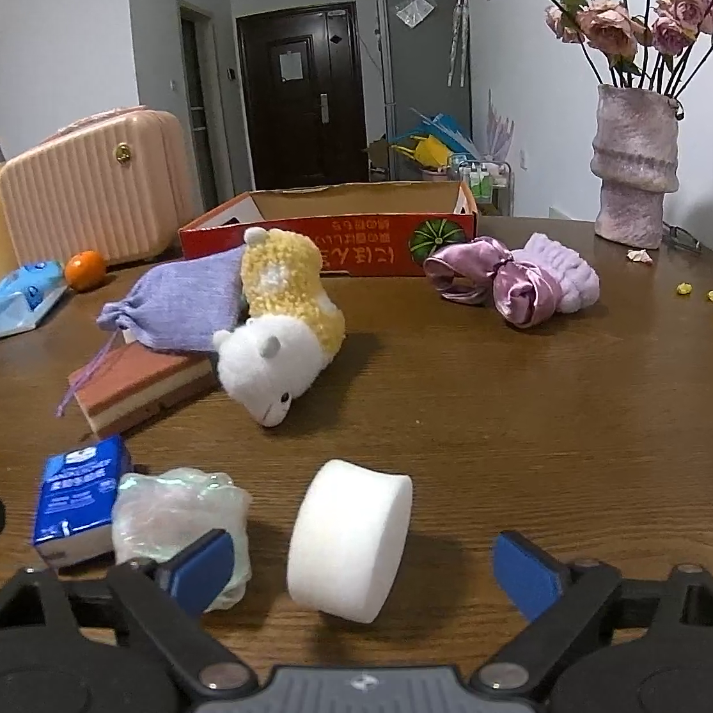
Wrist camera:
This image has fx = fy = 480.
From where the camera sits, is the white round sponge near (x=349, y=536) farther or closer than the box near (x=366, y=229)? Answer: closer
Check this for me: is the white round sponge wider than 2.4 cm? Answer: yes
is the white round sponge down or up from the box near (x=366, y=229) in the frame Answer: down
